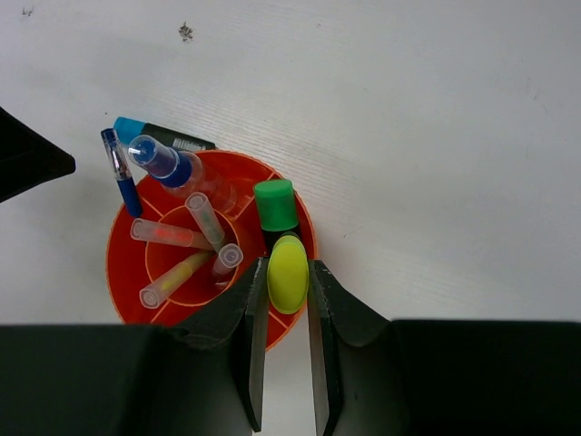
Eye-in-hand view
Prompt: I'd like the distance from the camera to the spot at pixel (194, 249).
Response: 9.8 inches

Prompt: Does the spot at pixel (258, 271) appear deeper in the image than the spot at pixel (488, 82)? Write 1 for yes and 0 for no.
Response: 0

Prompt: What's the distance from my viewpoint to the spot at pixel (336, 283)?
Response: 4.4 inches

